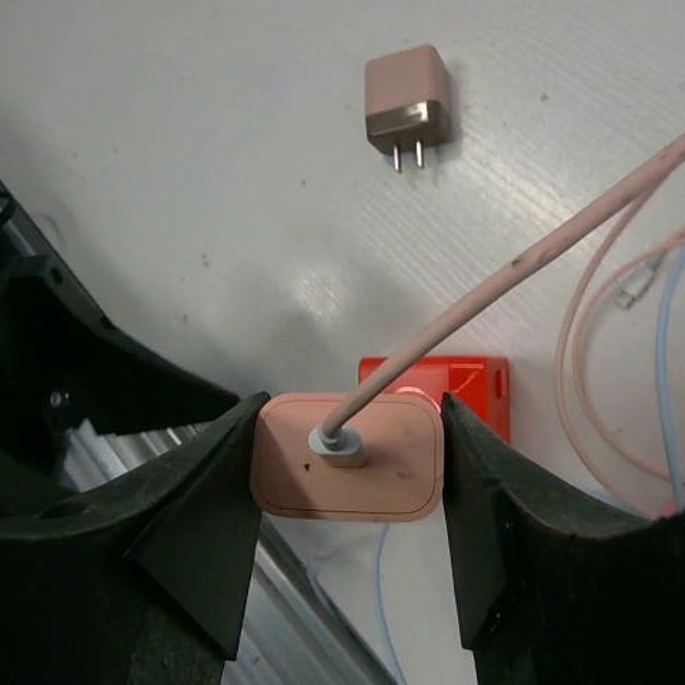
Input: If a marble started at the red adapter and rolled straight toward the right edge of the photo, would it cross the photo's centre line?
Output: No.
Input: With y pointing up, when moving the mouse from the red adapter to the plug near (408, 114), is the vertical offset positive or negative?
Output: Positive.
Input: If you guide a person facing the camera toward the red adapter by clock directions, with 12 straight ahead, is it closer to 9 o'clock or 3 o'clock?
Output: 9 o'clock.
